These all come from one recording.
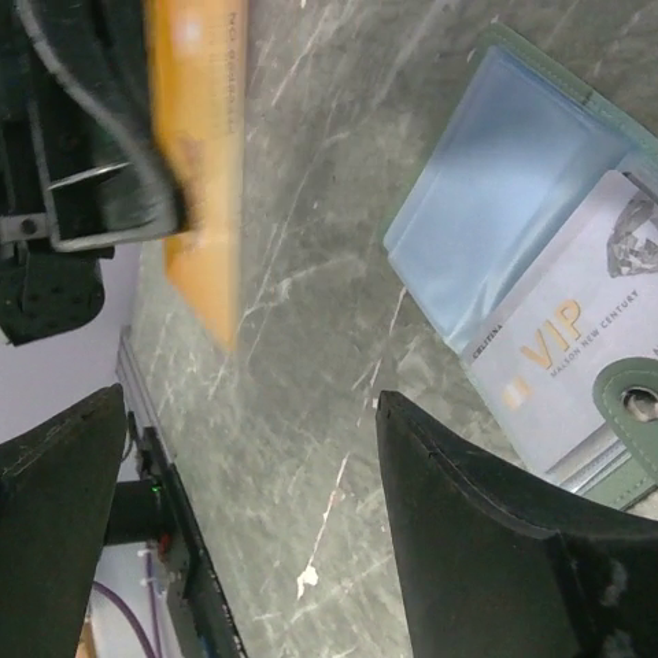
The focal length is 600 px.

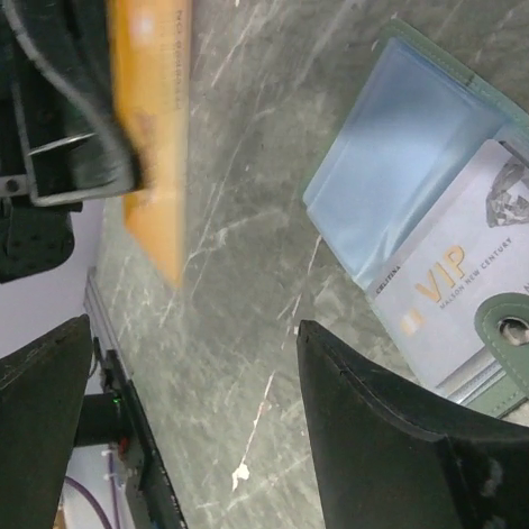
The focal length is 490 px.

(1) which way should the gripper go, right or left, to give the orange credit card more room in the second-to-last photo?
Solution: right
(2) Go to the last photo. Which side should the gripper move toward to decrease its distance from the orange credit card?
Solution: left
